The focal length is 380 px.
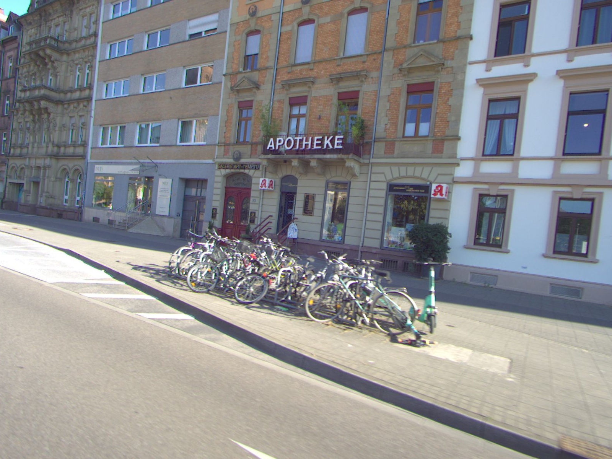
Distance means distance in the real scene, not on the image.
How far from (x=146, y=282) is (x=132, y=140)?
2119cm

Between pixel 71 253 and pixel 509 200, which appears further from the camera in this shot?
pixel 509 200

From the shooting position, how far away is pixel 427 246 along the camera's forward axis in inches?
559

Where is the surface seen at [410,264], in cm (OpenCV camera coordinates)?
(409, 130, 1469)

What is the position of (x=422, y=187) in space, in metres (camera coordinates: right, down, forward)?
(4.73, -1.65, 15.27)

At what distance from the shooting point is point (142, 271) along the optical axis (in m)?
8.94

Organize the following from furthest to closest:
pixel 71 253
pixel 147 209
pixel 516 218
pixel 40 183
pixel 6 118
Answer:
pixel 6 118, pixel 40 183, pixel 147 209, pixel 516 218, pixel 71 253

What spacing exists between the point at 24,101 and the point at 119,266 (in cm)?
3103

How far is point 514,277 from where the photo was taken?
13.3m

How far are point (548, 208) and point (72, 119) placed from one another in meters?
33.4

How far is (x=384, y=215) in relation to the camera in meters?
16.0

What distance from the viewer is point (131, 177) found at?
2580 cm

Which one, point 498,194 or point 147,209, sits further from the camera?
point 147,209

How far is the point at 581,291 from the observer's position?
40.5 feet

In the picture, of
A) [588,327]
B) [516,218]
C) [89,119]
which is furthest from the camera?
[89,119]

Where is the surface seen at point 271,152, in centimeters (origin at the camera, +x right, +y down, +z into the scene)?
(-163, -356, 1818)

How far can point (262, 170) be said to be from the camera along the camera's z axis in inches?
769

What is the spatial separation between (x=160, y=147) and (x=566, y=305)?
74.6ft

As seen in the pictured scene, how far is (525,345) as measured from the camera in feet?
20.8

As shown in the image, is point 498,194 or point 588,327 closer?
point 588,327

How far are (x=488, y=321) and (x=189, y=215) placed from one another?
62.4 feet

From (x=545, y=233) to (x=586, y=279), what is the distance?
6.18 ft

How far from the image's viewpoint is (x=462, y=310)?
9.15 metres
